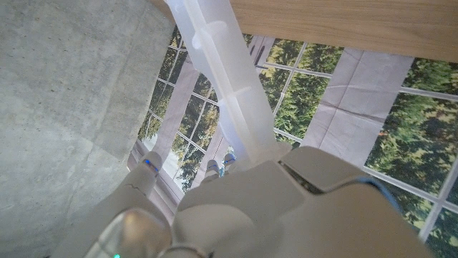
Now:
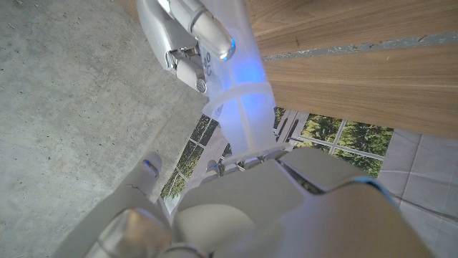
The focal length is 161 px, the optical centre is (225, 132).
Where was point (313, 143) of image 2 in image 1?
[276, 69]
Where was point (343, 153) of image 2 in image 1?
[301, 75]
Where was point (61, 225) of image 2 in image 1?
[40, 175]
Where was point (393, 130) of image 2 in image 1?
[343, 48]
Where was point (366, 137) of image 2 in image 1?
[321, 58]
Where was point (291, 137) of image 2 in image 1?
[257, 65]
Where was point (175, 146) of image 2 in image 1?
[143, 87]
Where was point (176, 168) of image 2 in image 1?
[149, 110]
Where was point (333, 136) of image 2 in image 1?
[294, 60]
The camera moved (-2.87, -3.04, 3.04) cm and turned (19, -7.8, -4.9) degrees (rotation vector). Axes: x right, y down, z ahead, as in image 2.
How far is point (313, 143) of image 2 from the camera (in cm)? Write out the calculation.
Match in image 1: (276, 69)
Lens distortion: small, but non-square pixels can throw off triangulation
Estimated depth ≈ 54.7 cm
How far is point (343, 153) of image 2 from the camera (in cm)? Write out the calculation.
Match in image 1: (301, 75)
Lens distortion: small, but non-square pixels can throw off triangulation
Estimated depth ≈ 47.7 cm
